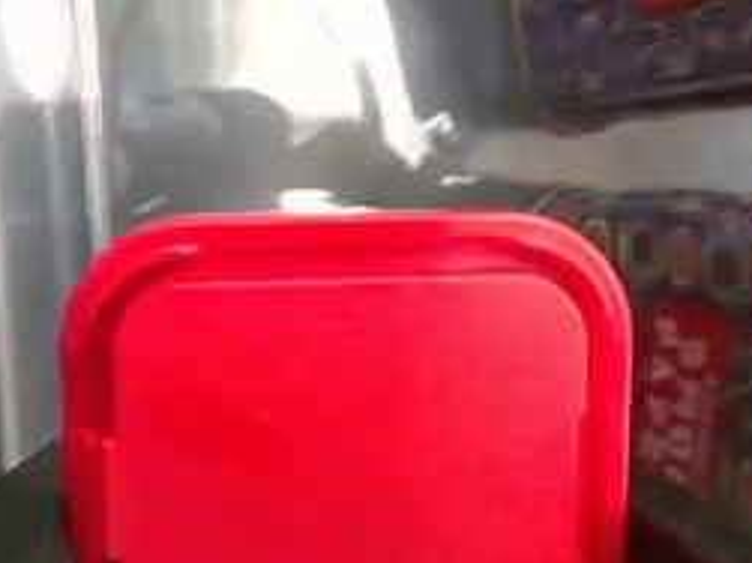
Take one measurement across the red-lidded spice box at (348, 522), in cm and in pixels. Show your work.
Physical size ~ 4.6 cm
Edge pixels: (70, 522), (624, 522)
Apparent size = 624 - 70 = 554 px
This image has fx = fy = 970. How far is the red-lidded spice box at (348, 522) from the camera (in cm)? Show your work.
Depth = focal length * physical size / apparent size = 970 * 4.6 / 554 = 8.1 cm
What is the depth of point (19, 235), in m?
0.16
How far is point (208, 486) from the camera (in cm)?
7.8
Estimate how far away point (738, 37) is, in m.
0.10
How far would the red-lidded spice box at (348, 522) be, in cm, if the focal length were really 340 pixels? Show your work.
Depth = focal length * physical size / apparent size = 340 * 4.6 / 554 = 2.8 cm
